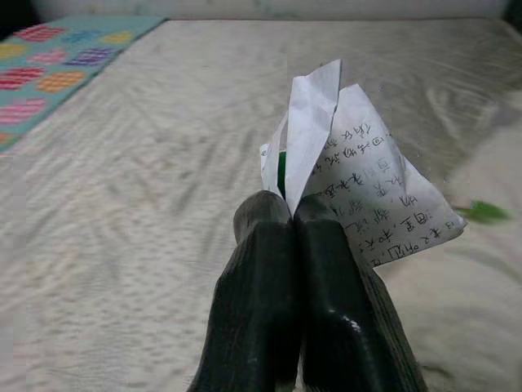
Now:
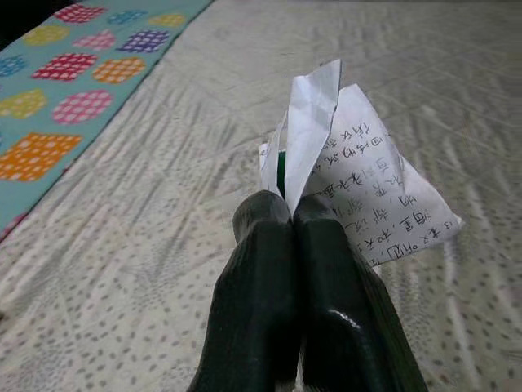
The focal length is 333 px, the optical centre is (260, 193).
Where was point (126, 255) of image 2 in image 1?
[12, 225]
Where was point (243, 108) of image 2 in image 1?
[152, 111]
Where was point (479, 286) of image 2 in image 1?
hidden
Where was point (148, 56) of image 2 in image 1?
[88, 69]
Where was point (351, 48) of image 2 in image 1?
[266, 61]
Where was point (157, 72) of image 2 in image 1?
[94, 83]
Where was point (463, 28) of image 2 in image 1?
[371, 43]
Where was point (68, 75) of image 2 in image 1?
[17, 85]
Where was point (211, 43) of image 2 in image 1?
[147, 58]
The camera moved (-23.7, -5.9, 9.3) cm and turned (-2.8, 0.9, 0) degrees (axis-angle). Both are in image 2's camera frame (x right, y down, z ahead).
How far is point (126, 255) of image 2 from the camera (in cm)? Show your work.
Match in image 1: (12, 225)
Lens distortion: small
Without the rotation = (12, 225) rotated by (2.8, -0.9, 0) degrees = (5, 209)
Shift in x = 5 − 126 = -121 px
Pixels from centre = 5 − 260 = -255 px
Depth = (focal length × move right − pixels from centre × move ahead) ÷ shift = (333 × (-23.7) − (-255) × 9.3) ÷ (-121) = (-7892.1 − (-2371.5)) ÷ (-121) = -5520.6 ÷ (-121) = 45.6 cm
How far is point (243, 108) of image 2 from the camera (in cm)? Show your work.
Match in image 1: (152, 111)
Lens distortion: small
Without the rotation = (152, 111) rotated by (2.8, -0.9, 0) degrees = (145, 93)
Shift in x = 145 − 243 = -98 px
Pixels from centre = 145 − 260 = -115 px
Depth = (focal length × move right − pixels from centre × move ahead) ÷ shift = (333 × (-23.7) − (-115) × 9.3) ÷ (-98) = (-7892.1 − (-1069.5)) ÷ (-98) = -6822.6 ÷ (-98) = 69.6 cm
